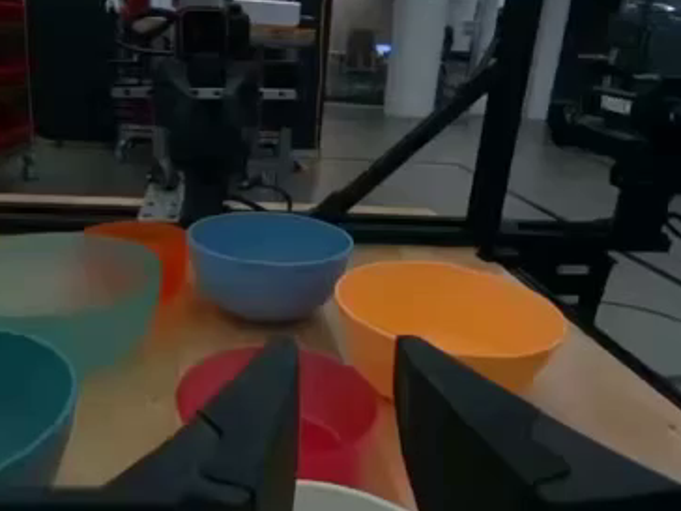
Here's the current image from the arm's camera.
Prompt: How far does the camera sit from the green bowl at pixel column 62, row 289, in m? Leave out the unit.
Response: 0.500

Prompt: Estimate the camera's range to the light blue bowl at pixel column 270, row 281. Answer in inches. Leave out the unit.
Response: 19.5

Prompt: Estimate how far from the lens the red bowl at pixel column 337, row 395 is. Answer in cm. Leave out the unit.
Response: 38.8

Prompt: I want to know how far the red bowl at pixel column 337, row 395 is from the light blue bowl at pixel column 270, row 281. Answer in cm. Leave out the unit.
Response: 13.7

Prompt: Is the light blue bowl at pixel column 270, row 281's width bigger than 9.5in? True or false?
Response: False

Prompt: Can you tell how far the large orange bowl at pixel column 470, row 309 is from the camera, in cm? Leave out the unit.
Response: 51.2

